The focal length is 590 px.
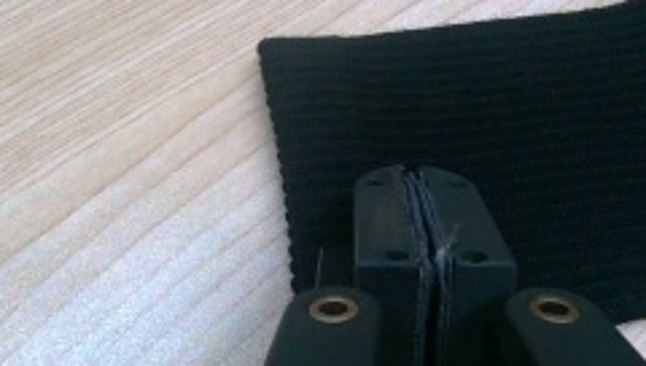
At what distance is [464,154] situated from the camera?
11.8 centimetres

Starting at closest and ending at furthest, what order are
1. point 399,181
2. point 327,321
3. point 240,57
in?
point 327,321, point 399,181, point 240,57

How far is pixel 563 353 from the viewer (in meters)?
0.061

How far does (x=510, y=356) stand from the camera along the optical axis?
0.066 meters

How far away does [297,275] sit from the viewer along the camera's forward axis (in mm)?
105

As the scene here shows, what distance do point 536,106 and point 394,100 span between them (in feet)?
0.100

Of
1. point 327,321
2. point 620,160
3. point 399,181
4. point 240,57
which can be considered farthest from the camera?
point 240,57

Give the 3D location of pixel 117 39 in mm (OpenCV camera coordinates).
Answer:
(-50, -35, 145)

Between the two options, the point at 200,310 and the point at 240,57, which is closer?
the point at 200,310

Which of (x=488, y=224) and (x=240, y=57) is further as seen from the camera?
(x=240, y=57)

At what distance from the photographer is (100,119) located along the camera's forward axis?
5.28 inches

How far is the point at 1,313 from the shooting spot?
0.373 ft

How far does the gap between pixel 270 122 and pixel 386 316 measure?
0.066 m

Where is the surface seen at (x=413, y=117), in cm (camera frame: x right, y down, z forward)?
(1.9, -1.4, 12.3)

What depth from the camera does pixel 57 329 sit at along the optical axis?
11.1 centimetres

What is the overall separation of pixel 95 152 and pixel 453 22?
88 mm

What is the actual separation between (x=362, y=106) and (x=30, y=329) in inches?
3.07

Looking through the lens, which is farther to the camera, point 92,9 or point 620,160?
point 92,9

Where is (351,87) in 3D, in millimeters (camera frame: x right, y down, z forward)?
(6, -21, 127)

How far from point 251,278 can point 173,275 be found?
15 millimetres

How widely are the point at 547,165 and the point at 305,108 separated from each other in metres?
0.051

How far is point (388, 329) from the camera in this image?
7.5 centimetres

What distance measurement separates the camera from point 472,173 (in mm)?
115
